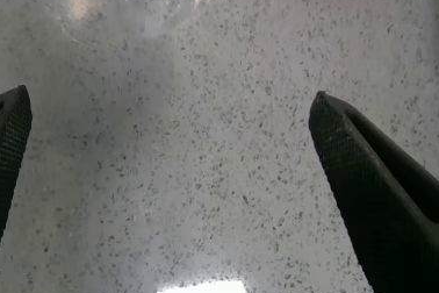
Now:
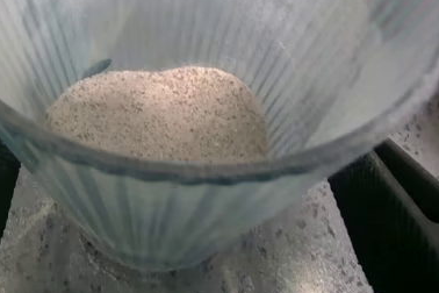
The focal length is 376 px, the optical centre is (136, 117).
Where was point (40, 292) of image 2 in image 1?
out of view
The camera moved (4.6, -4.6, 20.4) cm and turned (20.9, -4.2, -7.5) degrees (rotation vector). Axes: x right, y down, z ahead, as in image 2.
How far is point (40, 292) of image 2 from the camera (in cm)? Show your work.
Same point in image 1: out of view, so can't triangulate
Depth by eye: about 13.2 cm
